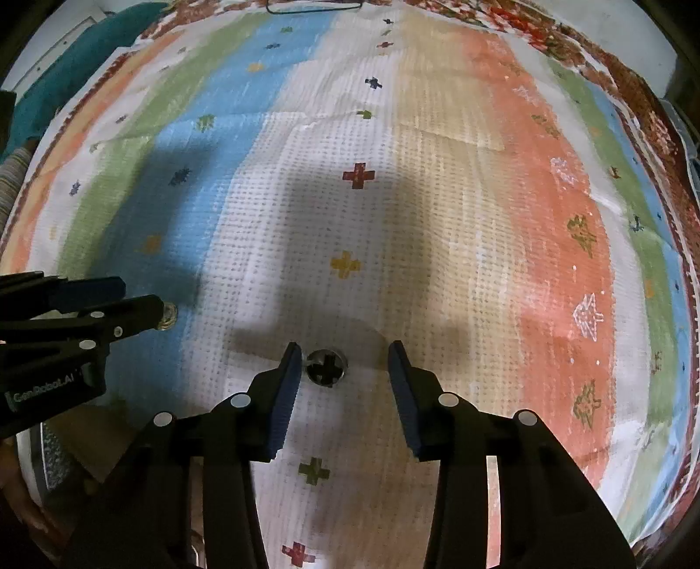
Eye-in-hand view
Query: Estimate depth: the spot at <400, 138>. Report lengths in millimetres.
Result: I'd say 169 mm.
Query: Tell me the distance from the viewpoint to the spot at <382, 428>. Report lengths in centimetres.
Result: 12.2 cm, roughly.
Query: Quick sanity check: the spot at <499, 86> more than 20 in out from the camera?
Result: no
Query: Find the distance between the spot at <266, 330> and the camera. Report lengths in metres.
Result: Roughly 0.136 m.
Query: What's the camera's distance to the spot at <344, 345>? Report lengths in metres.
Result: Roughly 0.134 m.
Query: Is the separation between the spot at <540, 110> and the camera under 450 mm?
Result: yes
